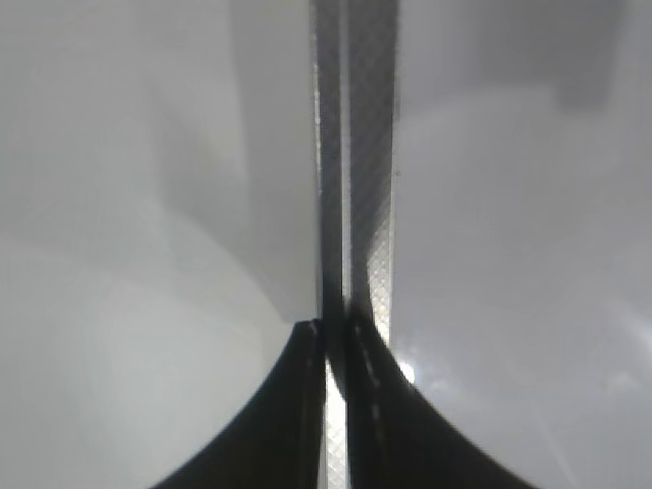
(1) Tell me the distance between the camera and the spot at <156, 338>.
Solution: The camera is 144 mm from the spot at <156, 338>.
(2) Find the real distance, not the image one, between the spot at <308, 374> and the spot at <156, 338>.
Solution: About 69 mm.
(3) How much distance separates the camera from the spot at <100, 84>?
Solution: Roughly 116 mm from the viewpoint.
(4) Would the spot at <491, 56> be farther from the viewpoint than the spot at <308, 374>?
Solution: yes
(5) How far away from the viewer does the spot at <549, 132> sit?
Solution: Around 126 mm.
